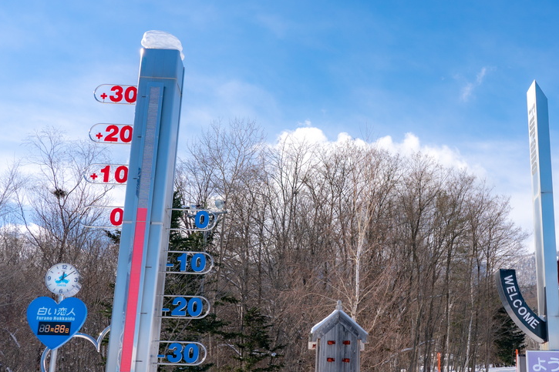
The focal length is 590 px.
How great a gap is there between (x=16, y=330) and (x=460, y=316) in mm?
23109

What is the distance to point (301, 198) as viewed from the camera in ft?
92.0

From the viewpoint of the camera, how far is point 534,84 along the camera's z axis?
10.7 meters

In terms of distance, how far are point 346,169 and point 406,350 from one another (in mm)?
9188

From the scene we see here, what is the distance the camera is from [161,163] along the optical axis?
1028 centimetres

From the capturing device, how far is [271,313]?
24.6m

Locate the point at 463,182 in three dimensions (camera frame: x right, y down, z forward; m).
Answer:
(9.65, -0.21, 30.36)

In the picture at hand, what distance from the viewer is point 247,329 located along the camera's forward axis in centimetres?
2273

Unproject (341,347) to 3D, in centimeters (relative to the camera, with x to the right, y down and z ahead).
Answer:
(129, 334, 1204)

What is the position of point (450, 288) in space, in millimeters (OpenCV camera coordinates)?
(9357, 5624, 31439)

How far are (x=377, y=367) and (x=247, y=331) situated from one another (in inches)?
203

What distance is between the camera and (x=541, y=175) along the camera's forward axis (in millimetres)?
10044

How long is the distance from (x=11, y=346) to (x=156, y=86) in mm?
18116

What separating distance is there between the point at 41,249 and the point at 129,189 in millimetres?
15497

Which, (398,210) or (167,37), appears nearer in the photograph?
(167,37)

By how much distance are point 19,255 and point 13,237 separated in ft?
2.63

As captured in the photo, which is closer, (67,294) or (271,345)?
(67,294)

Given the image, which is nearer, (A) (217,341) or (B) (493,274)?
(A) (217,341)

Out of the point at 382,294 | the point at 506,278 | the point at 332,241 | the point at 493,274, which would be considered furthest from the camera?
the point at 493,274

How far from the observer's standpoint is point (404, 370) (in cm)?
3078

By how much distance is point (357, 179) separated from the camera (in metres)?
22.0

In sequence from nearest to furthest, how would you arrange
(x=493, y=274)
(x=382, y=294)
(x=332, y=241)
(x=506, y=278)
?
(x=506, y=278) < (x=382, y=294) < (x=332, y=241) < (x=493, y=274)

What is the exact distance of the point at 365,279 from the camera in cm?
2166
